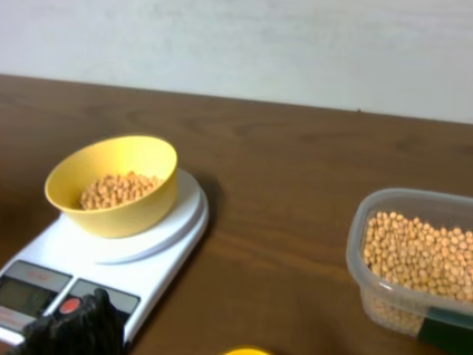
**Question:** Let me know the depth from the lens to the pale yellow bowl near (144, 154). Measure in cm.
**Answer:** 38.2cm

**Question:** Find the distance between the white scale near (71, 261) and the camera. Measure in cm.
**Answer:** 33.0cm

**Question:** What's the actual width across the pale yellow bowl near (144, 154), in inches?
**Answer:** 4.6in

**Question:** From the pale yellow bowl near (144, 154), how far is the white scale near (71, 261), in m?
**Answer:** 0.124m

